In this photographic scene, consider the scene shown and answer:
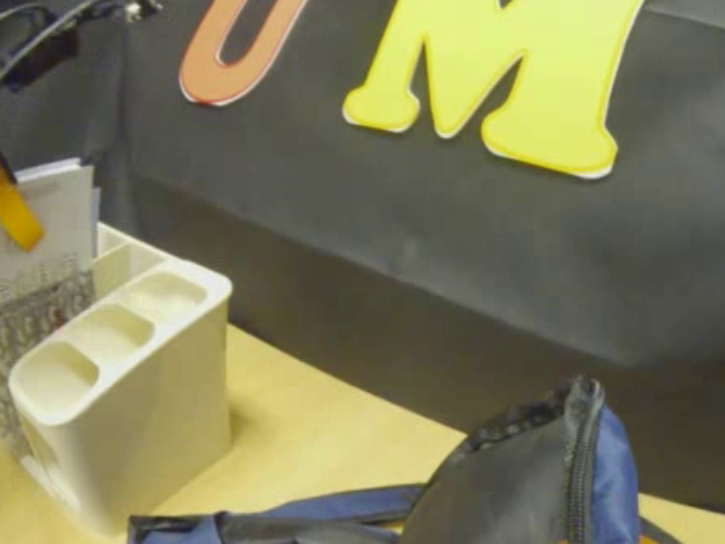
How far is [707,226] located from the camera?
39.0 cm

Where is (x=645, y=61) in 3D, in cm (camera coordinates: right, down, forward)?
(24.0, -23.8, 42.5)

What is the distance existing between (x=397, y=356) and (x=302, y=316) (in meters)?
0.164

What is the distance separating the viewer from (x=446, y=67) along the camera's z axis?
0.573 meters

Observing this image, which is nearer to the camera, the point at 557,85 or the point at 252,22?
the point at 557,85

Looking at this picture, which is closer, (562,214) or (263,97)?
(562,214)

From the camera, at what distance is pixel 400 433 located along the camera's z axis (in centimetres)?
60.7

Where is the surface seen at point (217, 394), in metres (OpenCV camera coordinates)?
(-0.149, 0.122, 0.501)

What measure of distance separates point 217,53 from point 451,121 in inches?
20.85

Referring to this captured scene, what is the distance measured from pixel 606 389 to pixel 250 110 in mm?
669

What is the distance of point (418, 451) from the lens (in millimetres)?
571

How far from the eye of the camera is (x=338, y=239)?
66.2 cm

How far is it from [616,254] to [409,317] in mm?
247

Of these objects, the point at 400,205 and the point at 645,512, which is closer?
the point at 645,512

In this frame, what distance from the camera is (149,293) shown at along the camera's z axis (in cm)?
50.5

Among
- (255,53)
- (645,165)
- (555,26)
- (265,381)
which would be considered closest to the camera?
(645,165)

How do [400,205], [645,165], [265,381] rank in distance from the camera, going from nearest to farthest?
1. [645,165]
2. [400,205]
3. [265,381]

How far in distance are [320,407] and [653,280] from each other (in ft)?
1.399

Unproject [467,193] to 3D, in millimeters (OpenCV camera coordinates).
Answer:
(107, -94, 555)

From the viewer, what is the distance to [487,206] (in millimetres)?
541

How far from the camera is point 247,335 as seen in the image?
0.830m

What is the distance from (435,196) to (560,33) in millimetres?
237

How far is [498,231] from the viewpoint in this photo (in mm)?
532
